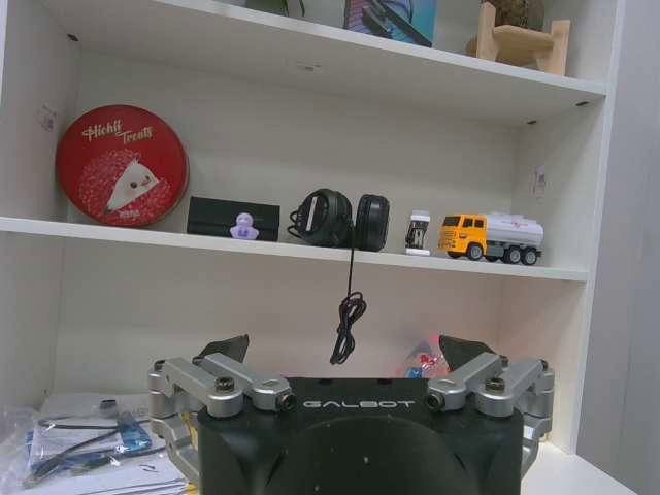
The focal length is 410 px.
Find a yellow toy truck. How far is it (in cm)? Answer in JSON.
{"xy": [489, 237], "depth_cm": 76.9}
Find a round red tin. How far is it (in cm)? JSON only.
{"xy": [122, 165], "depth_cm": 71.0}
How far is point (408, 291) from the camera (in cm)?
91.1
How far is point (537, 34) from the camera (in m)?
0.76
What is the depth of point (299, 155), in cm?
85.1
